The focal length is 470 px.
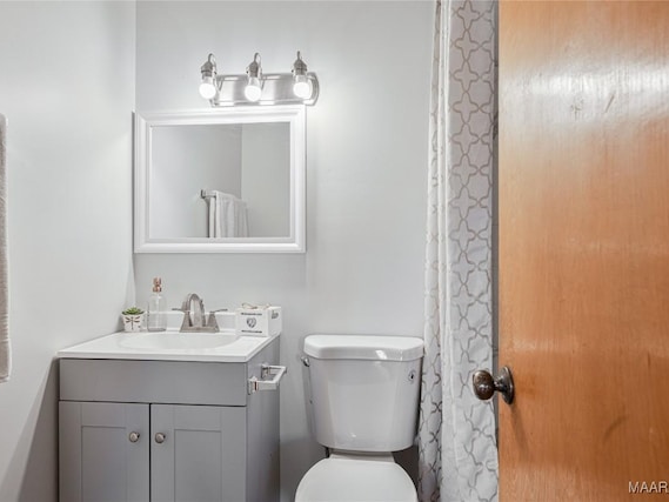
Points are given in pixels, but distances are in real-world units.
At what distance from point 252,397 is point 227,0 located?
1.65 m

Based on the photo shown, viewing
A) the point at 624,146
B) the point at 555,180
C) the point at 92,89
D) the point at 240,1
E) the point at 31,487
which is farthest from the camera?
the point at 240,1

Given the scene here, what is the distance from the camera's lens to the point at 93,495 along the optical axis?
148 cm

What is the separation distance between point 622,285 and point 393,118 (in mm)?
1616

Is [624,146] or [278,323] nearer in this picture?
[624,146]

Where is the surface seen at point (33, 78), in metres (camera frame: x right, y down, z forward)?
(-0.91, -0.52, 1.39)

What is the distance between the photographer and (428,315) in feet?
5.77

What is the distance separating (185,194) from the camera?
6.56 ft

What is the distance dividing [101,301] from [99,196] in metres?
0.40

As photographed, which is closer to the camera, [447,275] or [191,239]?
[447,275]

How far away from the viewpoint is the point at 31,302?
1383mm

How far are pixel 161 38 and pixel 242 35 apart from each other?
358 millimetres

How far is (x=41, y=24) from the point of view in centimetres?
143

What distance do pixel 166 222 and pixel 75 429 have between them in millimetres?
871

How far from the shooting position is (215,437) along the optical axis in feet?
4.76

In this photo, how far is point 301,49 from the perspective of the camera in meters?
1.98

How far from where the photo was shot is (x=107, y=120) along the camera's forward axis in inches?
71.1

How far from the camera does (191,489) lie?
1.46 metres

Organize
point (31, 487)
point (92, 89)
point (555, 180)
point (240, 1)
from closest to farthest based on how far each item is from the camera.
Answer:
point (555, 180), point (31, 487), point (92, 89), point (240, 1)

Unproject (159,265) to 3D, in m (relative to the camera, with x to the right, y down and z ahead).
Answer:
(-0.76, 0.06, 2.01)

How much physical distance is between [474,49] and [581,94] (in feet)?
3.45

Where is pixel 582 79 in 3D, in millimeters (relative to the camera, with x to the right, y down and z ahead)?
(268, -185, 507)
